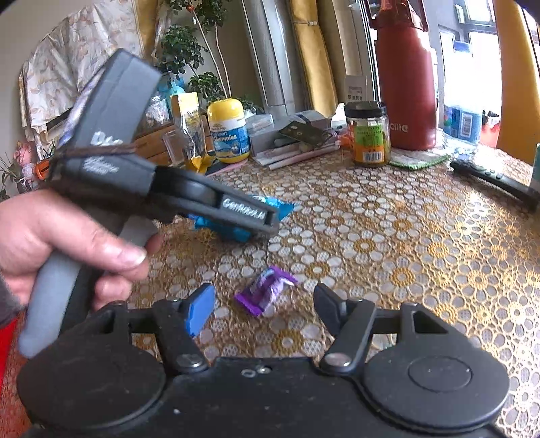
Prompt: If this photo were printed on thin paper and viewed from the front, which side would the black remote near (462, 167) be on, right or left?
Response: right

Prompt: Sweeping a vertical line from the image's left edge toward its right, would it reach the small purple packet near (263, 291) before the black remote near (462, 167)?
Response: yes

